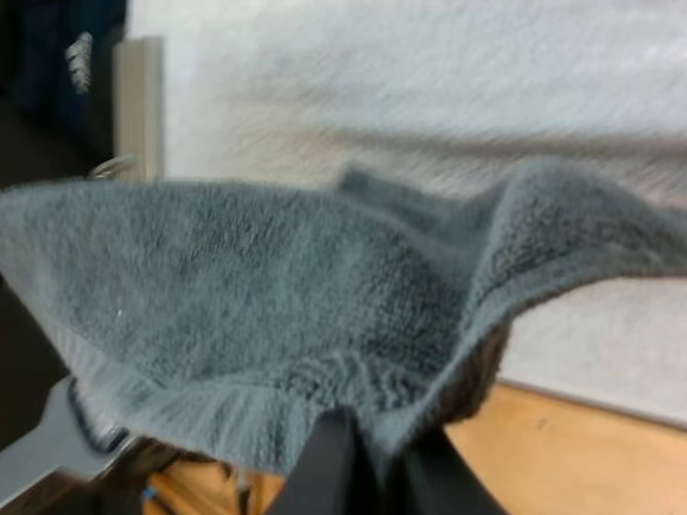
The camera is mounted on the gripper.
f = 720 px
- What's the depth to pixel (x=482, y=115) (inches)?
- 16.6 inches
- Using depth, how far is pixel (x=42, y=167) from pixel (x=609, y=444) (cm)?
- 117.5 centimeters
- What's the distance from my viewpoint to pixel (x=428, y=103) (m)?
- 0.449 meters
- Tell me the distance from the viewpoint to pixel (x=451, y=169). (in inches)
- 17.6 inches
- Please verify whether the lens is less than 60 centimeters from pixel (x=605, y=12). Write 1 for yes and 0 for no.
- 1
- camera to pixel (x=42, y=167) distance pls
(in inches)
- 51.6 inches
